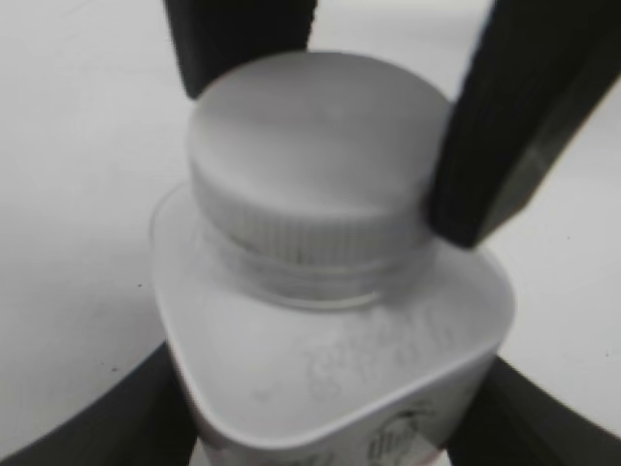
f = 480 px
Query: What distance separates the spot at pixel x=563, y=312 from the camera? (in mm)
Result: About 165 millimetres.
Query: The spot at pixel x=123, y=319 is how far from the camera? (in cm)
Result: About 16.2 centimetres.
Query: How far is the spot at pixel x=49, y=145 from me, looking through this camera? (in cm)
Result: About 21.6 centimetres.
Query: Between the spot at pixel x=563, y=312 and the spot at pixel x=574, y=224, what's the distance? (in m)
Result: About 0.042 metres.
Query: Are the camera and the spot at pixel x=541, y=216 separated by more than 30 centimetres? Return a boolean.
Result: False
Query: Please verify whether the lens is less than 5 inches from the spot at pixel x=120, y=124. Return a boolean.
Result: False
